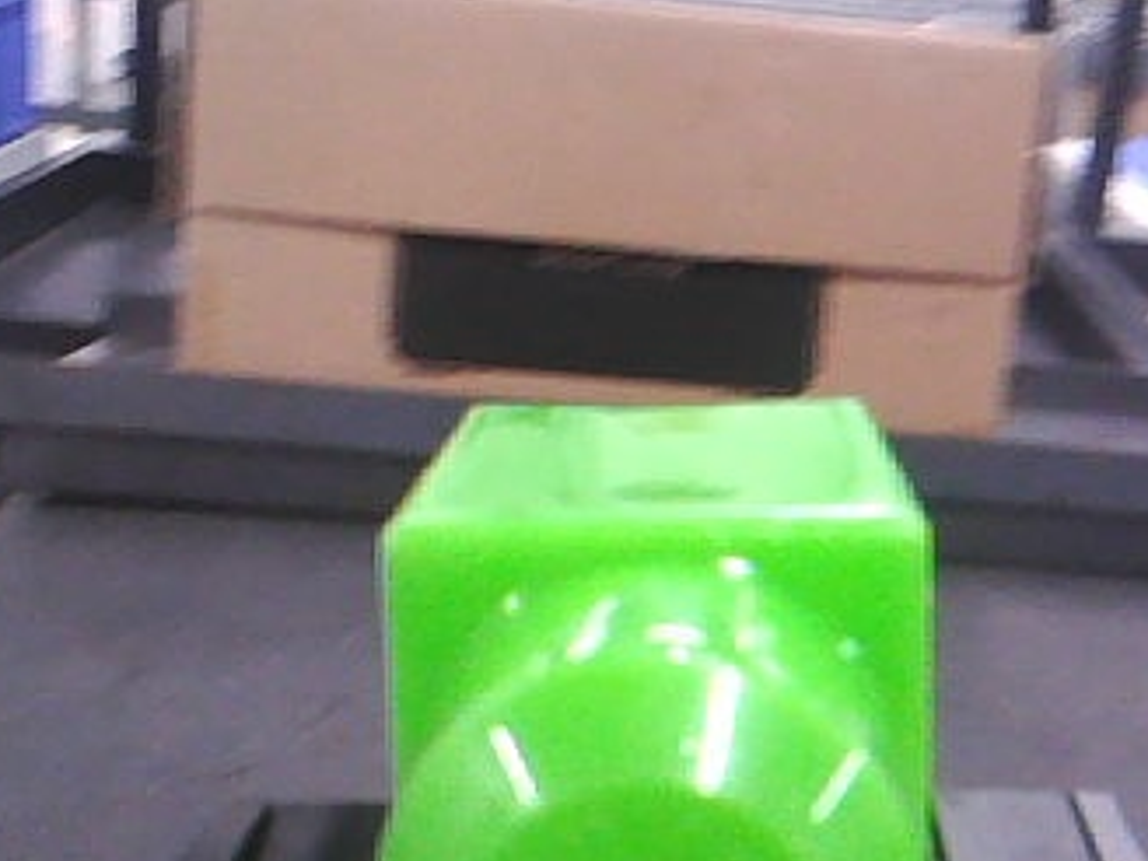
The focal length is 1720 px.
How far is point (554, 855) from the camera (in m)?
0.086
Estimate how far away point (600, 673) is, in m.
0.090
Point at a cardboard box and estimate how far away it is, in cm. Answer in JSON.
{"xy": [505, 197], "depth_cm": 91.8}
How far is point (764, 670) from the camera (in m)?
0.092
